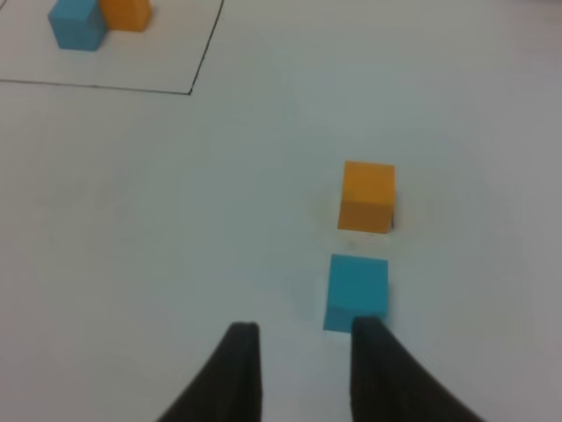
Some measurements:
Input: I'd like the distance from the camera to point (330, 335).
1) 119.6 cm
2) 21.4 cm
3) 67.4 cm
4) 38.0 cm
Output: 4
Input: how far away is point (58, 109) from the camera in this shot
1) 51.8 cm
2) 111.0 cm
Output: 1
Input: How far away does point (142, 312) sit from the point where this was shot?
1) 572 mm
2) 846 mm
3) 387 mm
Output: 3
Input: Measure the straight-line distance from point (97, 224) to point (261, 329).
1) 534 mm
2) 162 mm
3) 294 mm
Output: 2
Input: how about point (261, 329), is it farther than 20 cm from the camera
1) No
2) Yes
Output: 2
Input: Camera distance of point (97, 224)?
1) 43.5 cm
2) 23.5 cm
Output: 1
